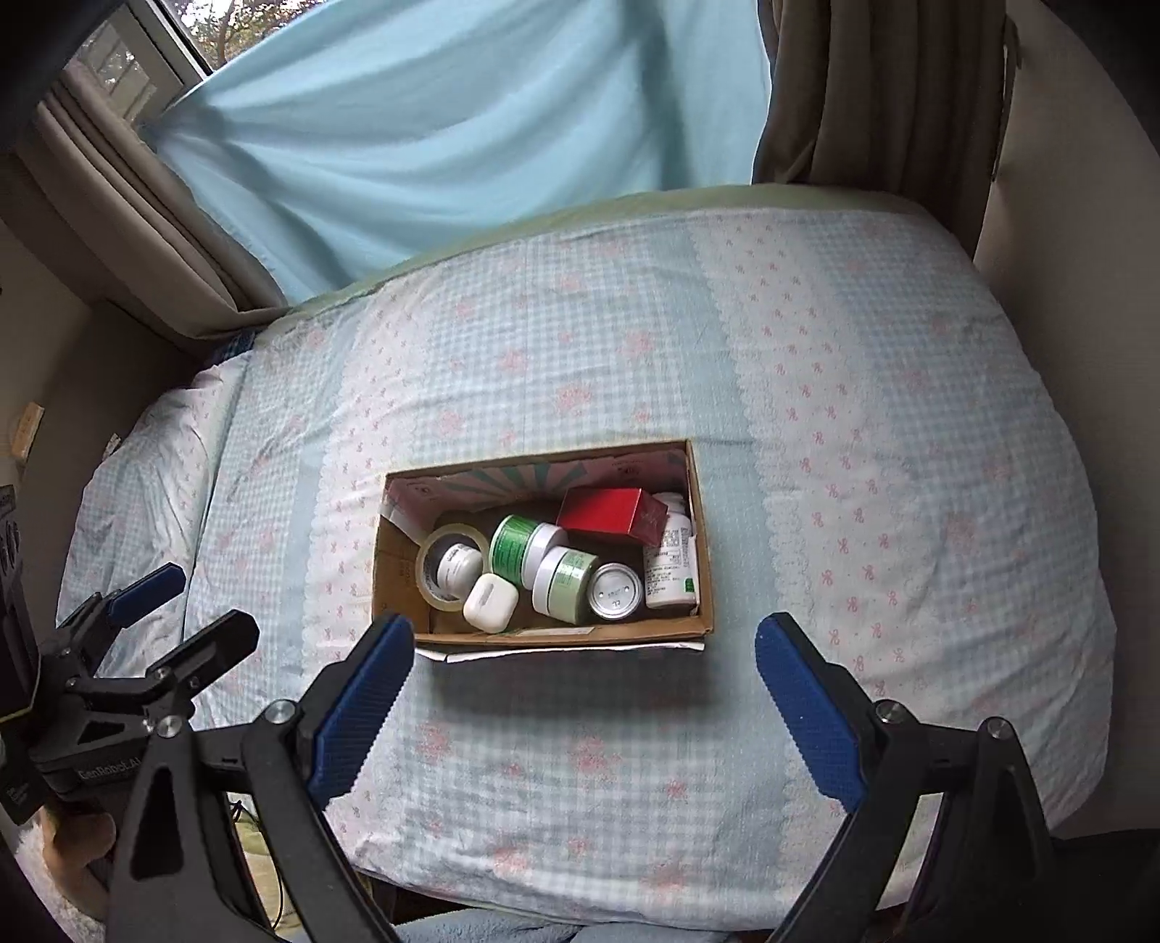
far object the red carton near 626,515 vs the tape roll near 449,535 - the tape roll
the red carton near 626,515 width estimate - 48 millimeters
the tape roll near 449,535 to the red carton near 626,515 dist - 198 millimeters
